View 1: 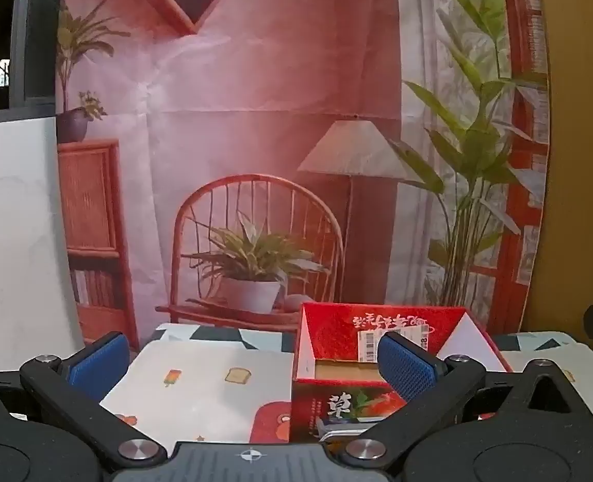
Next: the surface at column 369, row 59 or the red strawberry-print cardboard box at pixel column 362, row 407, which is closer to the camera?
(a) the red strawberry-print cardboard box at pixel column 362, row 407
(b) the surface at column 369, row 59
a
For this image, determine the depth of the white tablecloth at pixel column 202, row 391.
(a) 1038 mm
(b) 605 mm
b
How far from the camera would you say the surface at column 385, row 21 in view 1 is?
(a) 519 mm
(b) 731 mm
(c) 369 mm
b
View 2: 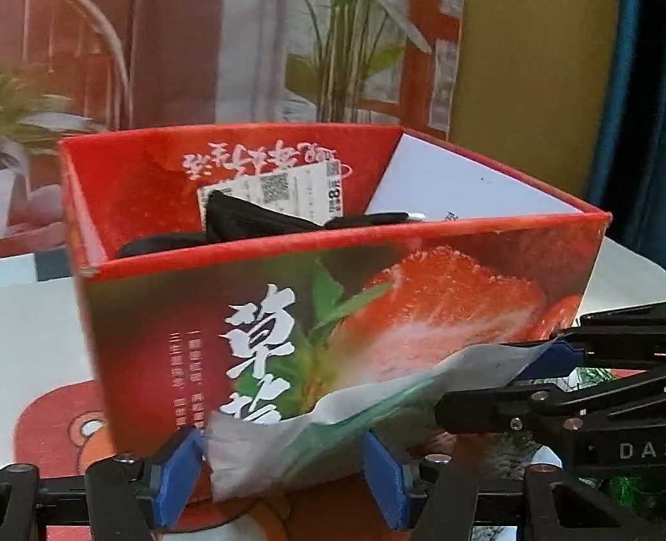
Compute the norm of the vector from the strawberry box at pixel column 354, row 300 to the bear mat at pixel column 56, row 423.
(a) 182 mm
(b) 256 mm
a
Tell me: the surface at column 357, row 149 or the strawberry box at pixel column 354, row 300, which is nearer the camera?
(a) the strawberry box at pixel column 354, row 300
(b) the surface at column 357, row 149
a
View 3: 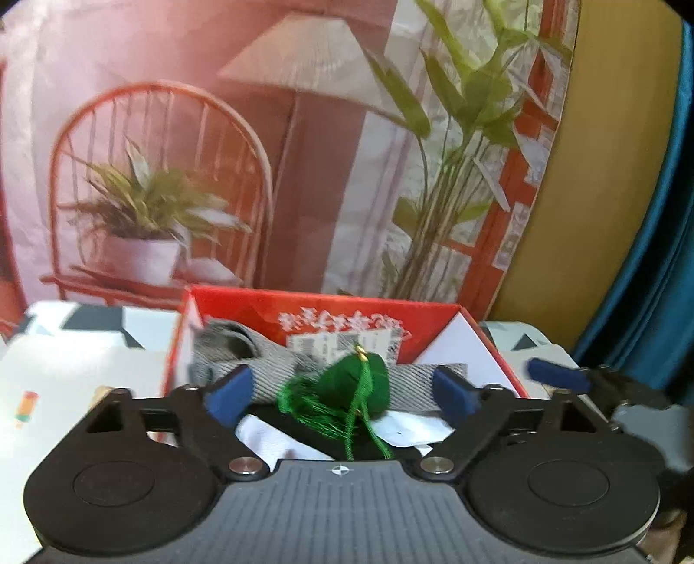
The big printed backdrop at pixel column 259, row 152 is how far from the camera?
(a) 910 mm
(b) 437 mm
b
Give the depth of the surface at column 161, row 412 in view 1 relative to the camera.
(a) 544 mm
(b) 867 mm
a
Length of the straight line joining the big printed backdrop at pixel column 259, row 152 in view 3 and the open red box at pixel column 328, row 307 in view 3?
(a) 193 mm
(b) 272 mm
b
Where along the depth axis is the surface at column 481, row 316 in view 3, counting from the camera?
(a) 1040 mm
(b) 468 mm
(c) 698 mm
c
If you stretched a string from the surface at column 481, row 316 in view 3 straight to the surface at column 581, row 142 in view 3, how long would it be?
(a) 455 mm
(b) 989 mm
a
